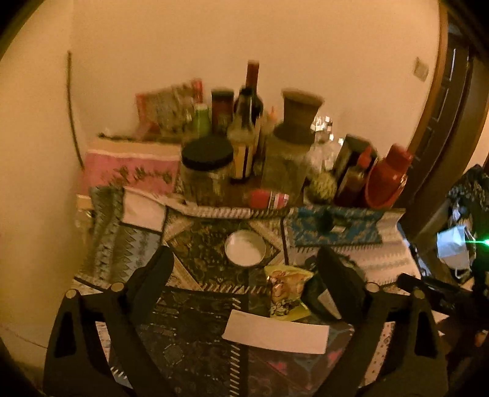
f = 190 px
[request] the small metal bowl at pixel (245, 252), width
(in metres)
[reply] I'd say 0.074 m.
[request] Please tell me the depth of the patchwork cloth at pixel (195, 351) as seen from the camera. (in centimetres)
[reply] 19.8 cm or so.
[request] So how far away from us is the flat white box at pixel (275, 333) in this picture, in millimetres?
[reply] Looks like 217 mm.
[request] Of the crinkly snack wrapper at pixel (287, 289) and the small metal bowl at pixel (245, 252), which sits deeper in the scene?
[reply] The small metal bowl lies farther out.
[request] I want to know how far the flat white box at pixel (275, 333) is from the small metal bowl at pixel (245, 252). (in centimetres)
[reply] They're about 14.8 cm apart.
